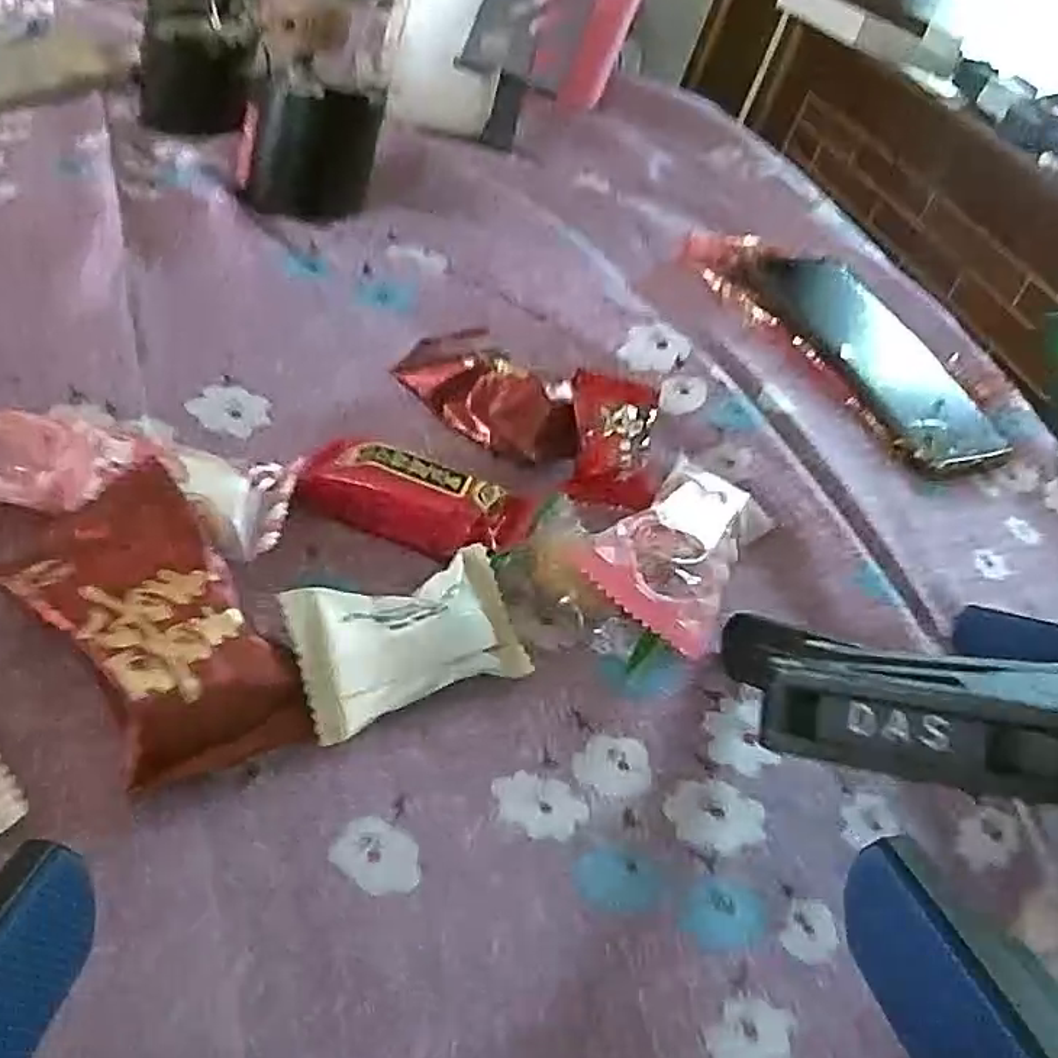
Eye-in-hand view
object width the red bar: 2.5 cm
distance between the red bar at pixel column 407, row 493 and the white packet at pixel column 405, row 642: 4.6 cm
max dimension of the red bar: 6.2 cm
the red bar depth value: 23.0 cm
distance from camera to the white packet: 20.2 cm
